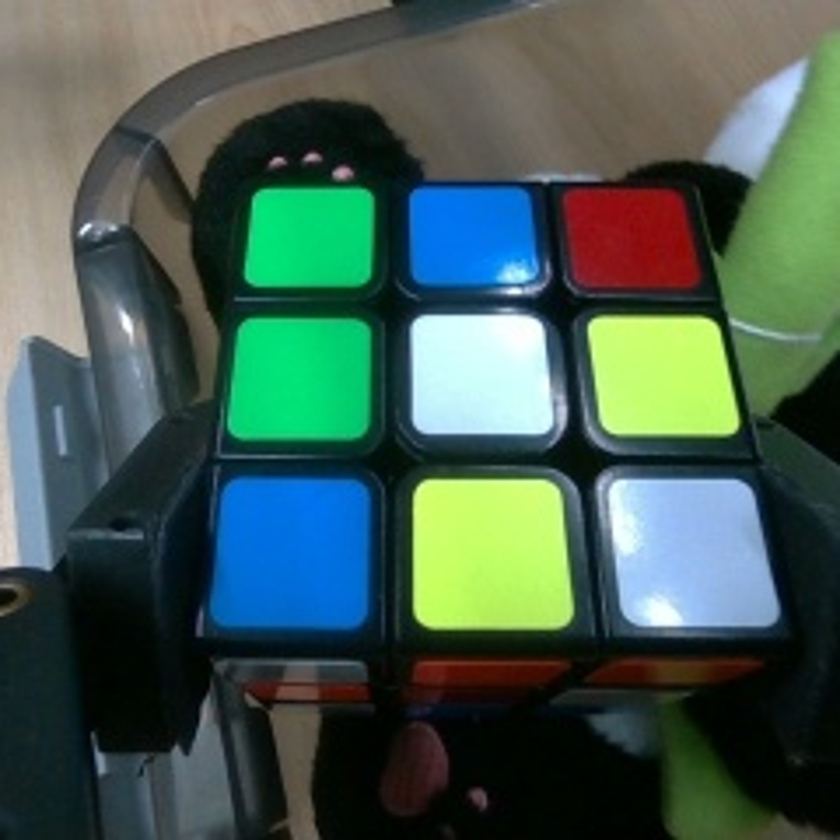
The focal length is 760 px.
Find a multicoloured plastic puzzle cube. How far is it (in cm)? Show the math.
Location: (488, 428)
Edge pixels: (215, 446), (754, 446)
Size in the image = 754 - 215 = 539 px
Real size: about 5.7 cm
Distance from the camera = focal length * real size / size in the image = 760 * 5.7 / 539 = 8.0 cm
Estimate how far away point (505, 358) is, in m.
0.085
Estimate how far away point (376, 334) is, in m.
0.087
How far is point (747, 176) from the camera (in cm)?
13.8
